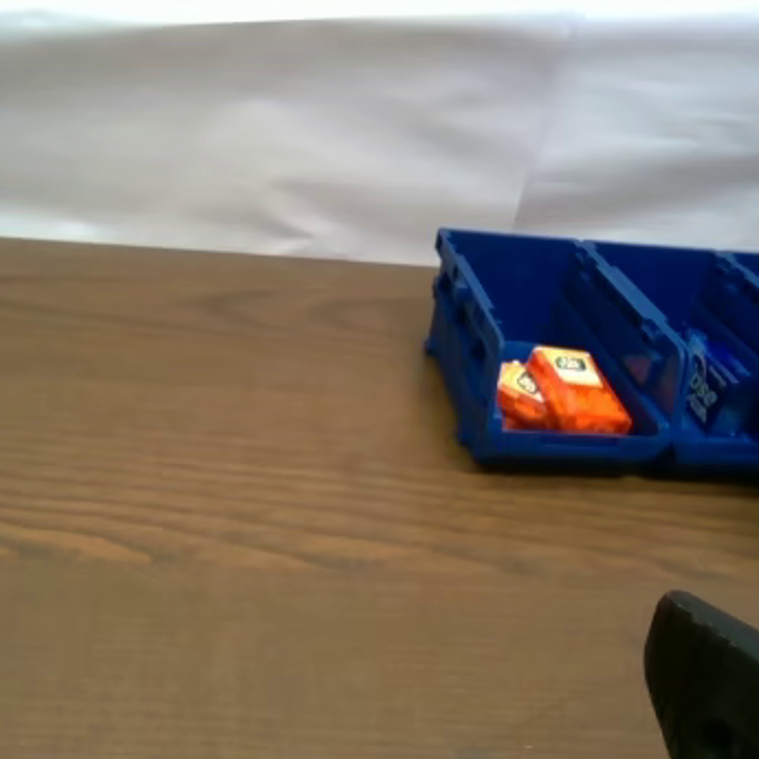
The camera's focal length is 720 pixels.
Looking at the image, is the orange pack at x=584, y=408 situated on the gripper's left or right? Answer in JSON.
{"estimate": "right"}
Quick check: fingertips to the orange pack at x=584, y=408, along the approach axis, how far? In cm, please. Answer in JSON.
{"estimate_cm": 26.8}
